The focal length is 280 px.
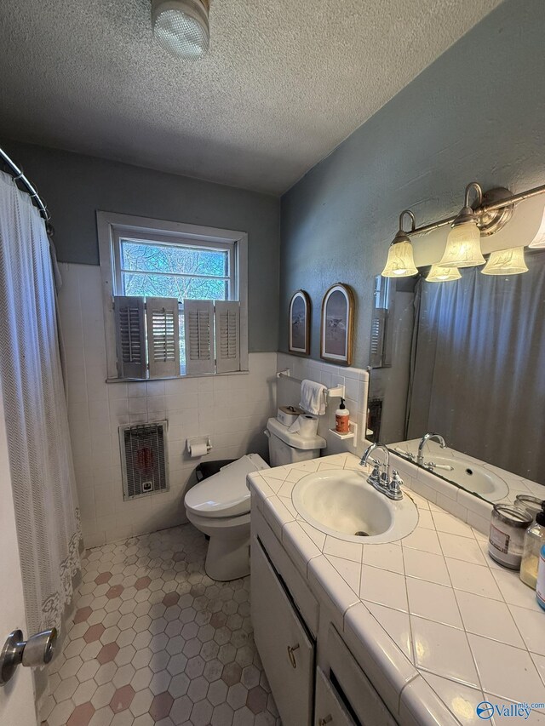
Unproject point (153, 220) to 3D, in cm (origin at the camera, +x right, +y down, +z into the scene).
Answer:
(-72, -86, 173)

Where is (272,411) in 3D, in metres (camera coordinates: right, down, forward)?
(0.00, 0.38, 2.22)

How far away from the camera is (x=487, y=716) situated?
0.44 metres

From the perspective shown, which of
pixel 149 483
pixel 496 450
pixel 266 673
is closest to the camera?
pixel 496 450

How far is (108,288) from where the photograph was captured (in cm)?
167

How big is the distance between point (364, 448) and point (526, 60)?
1.36 metres

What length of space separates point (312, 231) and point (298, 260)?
212 mm

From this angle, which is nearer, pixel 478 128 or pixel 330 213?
pixel 478 128

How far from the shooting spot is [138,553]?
1786mm

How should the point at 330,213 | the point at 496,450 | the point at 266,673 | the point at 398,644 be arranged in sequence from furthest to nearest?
the point at 330,213 > the point at 266,673 > the point at 496,450 > the point at 398,644

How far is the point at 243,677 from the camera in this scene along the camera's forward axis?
117cm

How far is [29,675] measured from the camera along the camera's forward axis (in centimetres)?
53

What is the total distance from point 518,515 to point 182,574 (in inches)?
66.4

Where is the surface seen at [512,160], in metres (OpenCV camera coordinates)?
(0.67, -0.57, 0.80)

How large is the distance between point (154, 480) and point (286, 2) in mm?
2283

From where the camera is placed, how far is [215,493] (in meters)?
1.56

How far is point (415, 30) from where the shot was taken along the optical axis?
35.1 inches

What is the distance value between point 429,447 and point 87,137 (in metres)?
2.12

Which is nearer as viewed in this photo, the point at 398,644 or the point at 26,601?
the point at 398,644

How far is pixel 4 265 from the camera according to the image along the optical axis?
0.92 metres

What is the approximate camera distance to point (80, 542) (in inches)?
68.3

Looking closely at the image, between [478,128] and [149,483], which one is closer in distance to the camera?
[478,128]

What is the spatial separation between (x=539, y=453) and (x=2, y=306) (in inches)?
64.7
